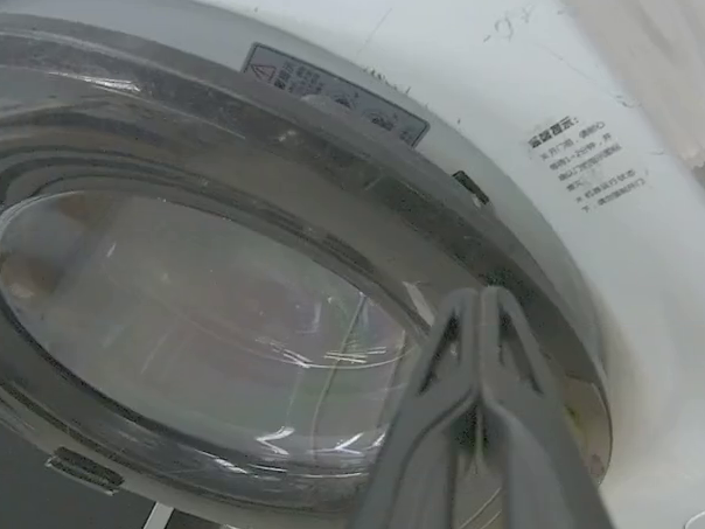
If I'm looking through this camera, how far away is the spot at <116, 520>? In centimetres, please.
Roughly 120.4 centimetres from the viewpoint.
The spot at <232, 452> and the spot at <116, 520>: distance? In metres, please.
That's roughly 0.839 metres.
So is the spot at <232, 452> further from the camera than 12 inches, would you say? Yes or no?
Yes.
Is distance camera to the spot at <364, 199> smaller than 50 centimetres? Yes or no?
Yes.
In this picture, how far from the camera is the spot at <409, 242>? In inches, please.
Roughly 8.4 inches from the viewpoint.
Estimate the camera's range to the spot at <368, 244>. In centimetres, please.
Roughly 22.3 centimetres.
